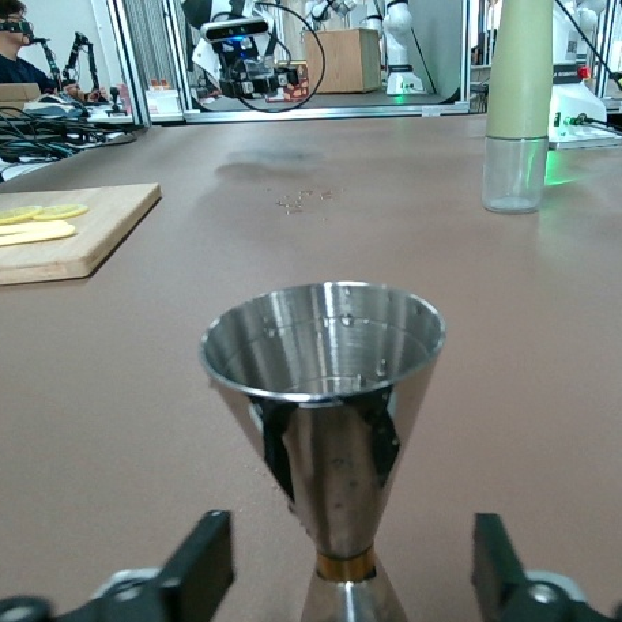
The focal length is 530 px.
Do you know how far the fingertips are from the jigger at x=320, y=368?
6.8 centimetres
